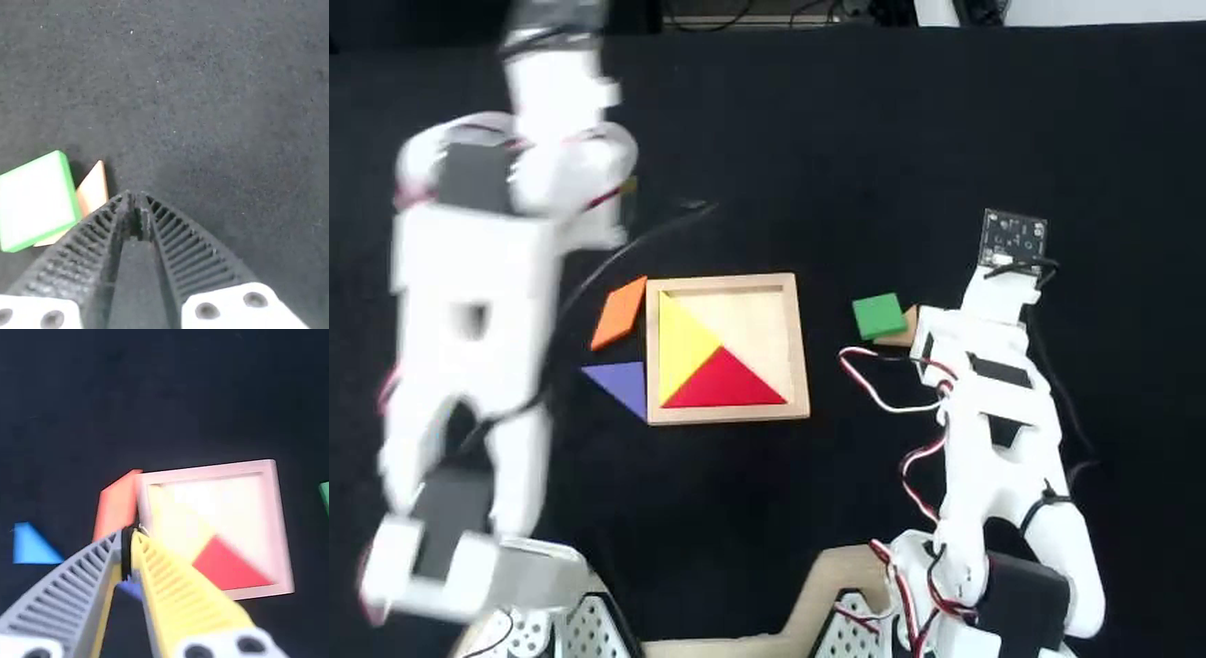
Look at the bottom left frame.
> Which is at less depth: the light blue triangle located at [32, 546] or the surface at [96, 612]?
It looks like the surface at [96, 612] is nearer.
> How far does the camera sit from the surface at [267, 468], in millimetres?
Its depth is about 303 millimetres.
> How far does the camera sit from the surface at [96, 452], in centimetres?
Approximately 28.7 centimetres.
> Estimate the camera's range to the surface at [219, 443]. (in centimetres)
30.0 centimetres from the camera.
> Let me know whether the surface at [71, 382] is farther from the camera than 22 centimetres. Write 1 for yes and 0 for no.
1
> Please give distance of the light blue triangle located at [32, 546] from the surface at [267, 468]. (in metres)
That's roughly 0.220 metres.
